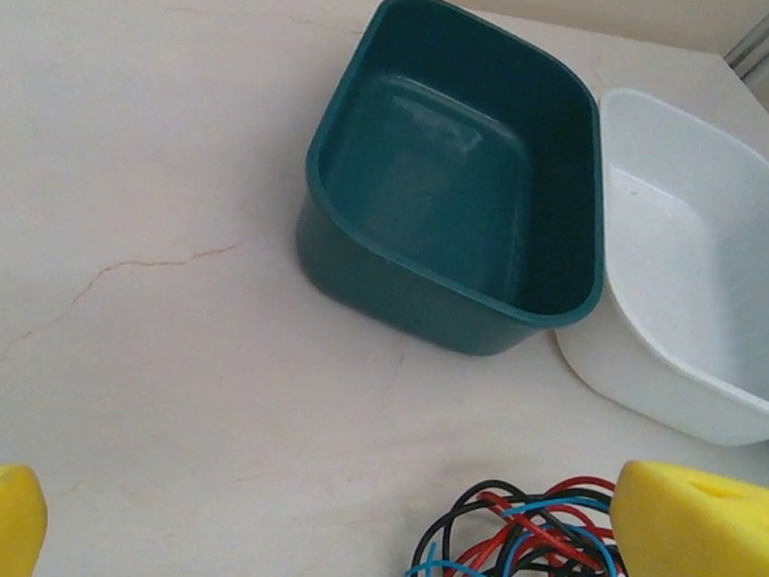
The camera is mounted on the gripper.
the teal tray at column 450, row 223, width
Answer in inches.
6 inches
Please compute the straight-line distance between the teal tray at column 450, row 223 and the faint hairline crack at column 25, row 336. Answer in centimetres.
25 centimetres
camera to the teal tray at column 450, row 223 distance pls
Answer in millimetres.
369 millimetres
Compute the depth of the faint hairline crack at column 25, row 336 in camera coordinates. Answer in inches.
10 inches
